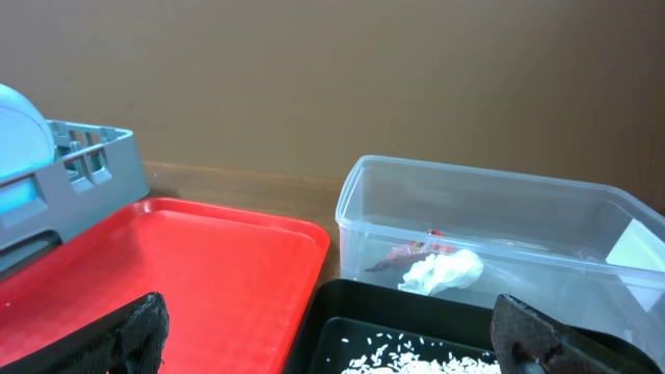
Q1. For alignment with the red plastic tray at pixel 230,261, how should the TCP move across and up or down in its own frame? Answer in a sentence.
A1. Move the gripper 119 mm to the left and 175 mm down.

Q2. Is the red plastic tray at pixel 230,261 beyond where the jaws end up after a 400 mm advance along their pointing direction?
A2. no

